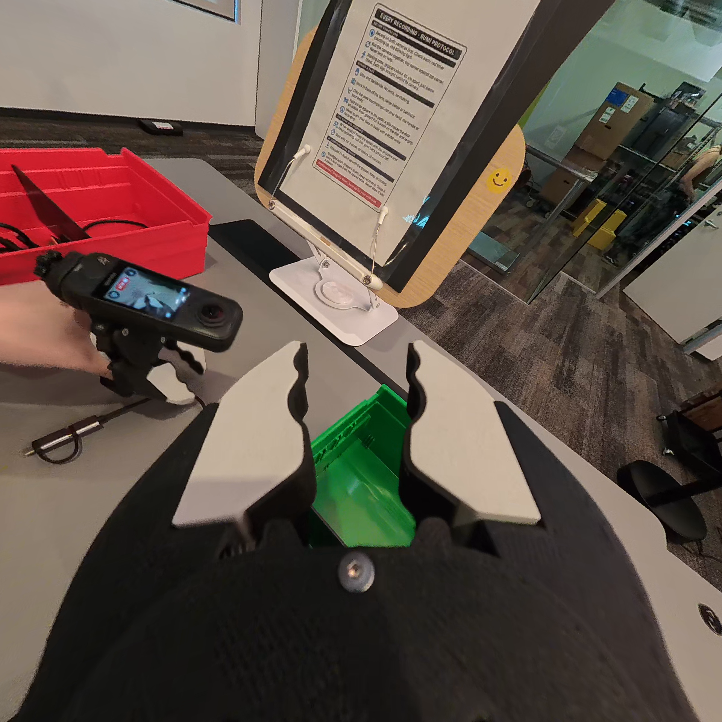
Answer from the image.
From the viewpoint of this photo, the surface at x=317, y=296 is 22 inches away.
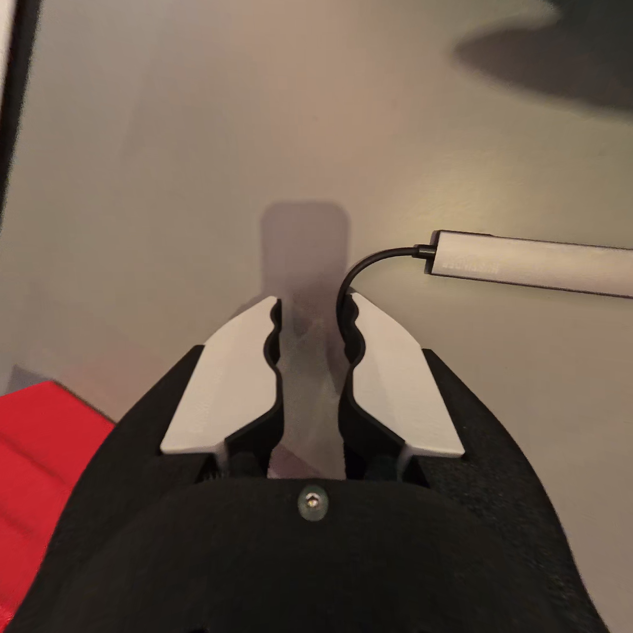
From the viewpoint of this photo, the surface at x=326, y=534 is 2 inches away.
